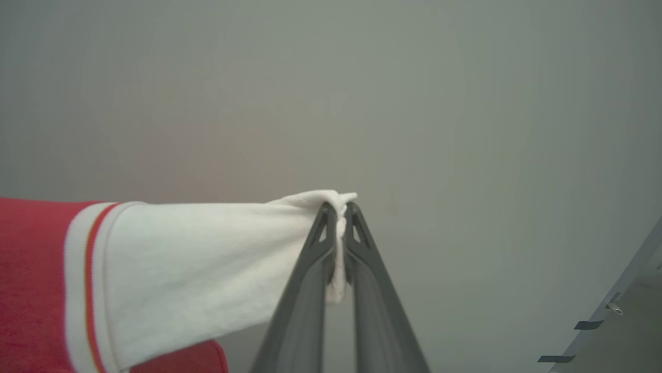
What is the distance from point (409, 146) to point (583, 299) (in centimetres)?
40.3

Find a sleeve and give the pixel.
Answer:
(207,259)

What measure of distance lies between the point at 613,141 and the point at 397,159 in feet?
0.83

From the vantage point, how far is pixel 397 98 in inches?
10.49

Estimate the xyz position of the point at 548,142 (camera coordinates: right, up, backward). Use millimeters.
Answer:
(248, 49, -281)

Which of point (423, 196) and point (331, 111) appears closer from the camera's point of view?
point (331, 111)

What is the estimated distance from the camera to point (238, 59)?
254 millimetres

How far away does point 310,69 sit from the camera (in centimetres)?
25.7

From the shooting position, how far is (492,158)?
0.29 meters

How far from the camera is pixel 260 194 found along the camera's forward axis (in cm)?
31.2

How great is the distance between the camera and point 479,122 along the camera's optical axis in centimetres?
27.4

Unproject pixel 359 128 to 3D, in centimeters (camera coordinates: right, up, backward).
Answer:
(3.2, 6.3, -27.9)

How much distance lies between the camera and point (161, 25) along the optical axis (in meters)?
0.24

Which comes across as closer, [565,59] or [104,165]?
[565,59]

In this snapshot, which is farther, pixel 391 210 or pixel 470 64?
pixel 391 210

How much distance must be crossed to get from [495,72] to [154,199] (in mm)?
418

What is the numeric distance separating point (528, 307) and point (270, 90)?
489 mm

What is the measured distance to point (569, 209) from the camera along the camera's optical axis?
313mm
